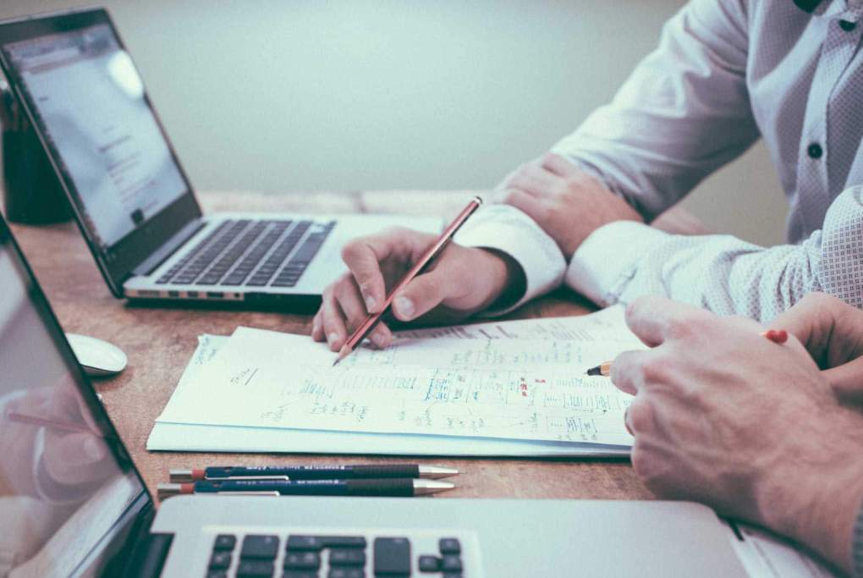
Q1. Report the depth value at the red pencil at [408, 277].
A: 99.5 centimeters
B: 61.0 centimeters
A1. B

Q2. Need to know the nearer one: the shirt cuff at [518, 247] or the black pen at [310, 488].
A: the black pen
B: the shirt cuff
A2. A

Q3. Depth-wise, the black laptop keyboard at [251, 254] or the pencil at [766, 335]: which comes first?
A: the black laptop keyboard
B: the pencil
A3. B

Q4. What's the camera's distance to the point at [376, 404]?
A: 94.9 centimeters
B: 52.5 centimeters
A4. B

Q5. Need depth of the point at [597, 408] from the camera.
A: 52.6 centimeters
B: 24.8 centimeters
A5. A

